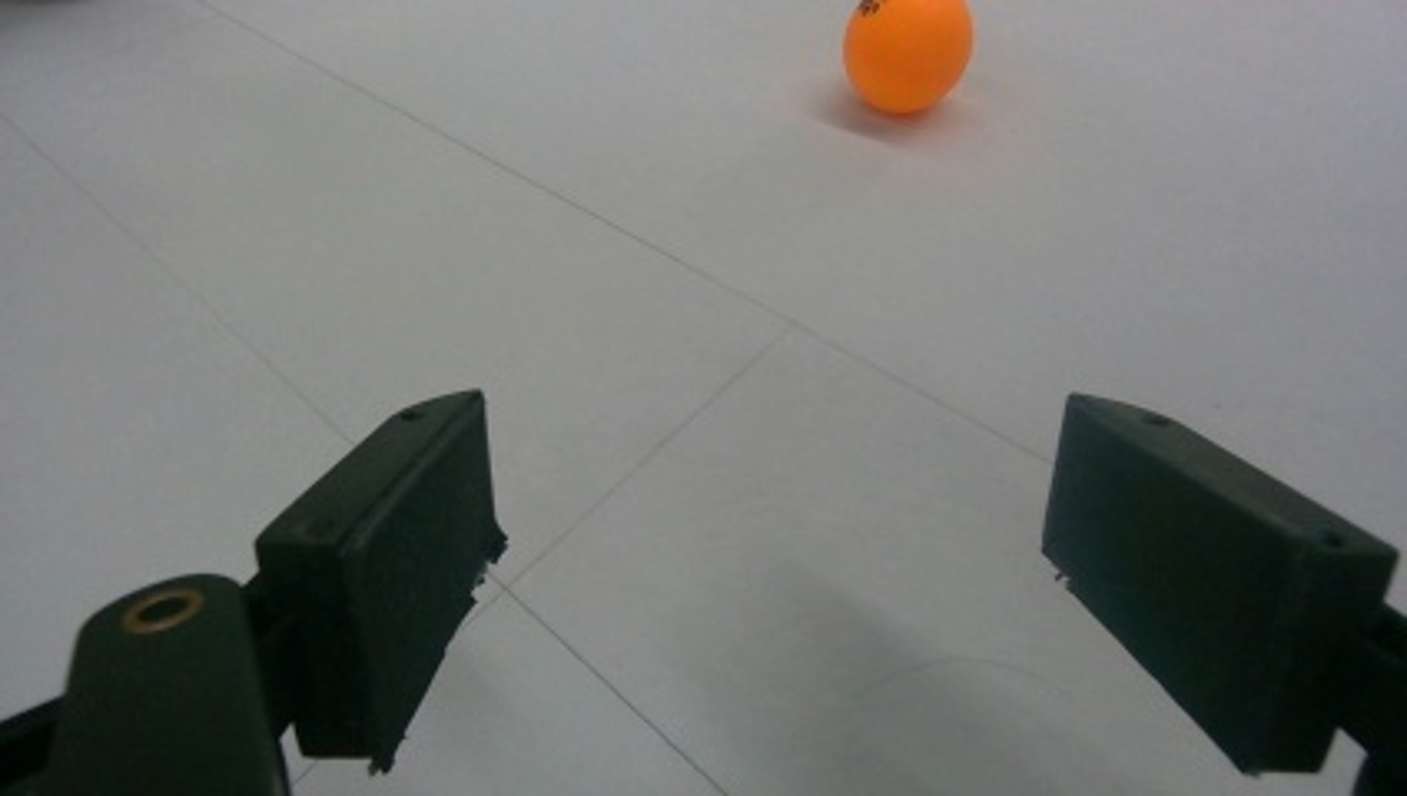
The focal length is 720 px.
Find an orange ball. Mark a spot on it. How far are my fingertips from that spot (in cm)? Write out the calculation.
Where the fingertips would meet: at (759, 439), depth ≈ 11.2 cm
Orange ball: at (907, 34), depth ≈ 21.4 cm
Ahead = object depth − fingertip depth = 21.4 − 11.2 = 10.2 cm
Right of the fingertips ≈ 5.2 cm
Down from the fingertips ≈ -11.5 cm
Total distance = √(ahead² + right² + down²) = √(10.2² + 5.2² + (-11.5)²) = 16.2 cm
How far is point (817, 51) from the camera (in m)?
0.274
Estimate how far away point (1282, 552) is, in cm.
6.2
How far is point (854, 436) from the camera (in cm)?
15.8
